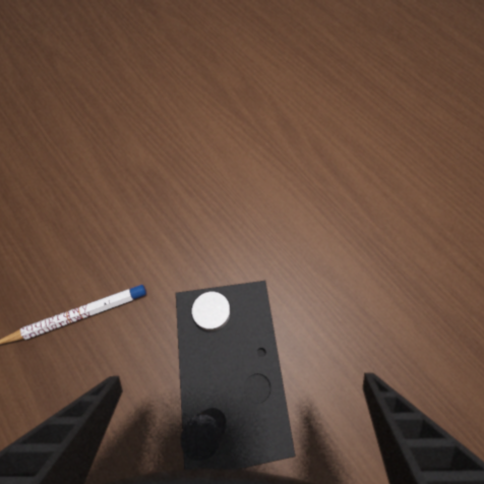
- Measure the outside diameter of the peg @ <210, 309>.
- 0.02 meters
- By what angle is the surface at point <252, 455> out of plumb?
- 90°
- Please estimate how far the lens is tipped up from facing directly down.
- 25°
